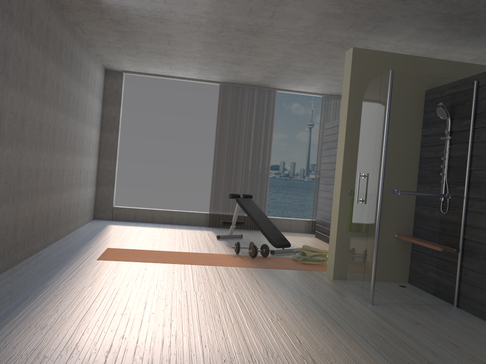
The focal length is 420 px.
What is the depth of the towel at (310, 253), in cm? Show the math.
Opposite edges: (297, 251), (327, 254)
True size ~ 39.5 cm
Apparent size = sqrt((327 - 297)**2 + (254 - 251)**2) = 30 px
Depth = focal length * true size / apparent size = 420 * 39.5 / 30 = 553.0 cm
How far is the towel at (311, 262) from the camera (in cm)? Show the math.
Opposite edges: (299, 261), (327, 263)
True size ~ 36.2 cm
Apparent size = sqrt((327 - 299)**2 + (263 - 261)**2) = 28 px
Depth = focal length * true size / apparent size = 420 * 36.2 / 28 = 543.0 cm
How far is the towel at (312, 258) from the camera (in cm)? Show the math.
Opposite edges: (292, 256), (327, 260)
True size ~ 44.8 cm
Apparent size = sqrt((327 - 292)**2 + (260 - 256)**2) = 35 px
Depth = focal length * true size / apparent size = 420 * 44.8 / 35 = 537.6 cm
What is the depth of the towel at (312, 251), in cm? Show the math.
Opposite edges: (296, 248), (326, 256)
True size ~ 40.4 cm
Apparent size = sqrt((326 - 296)**2 + (256 - 248)**2) = 31 px
Depth = focal length * true size / apparent size = 420 * 40.4 / 31 = 547.4 cm
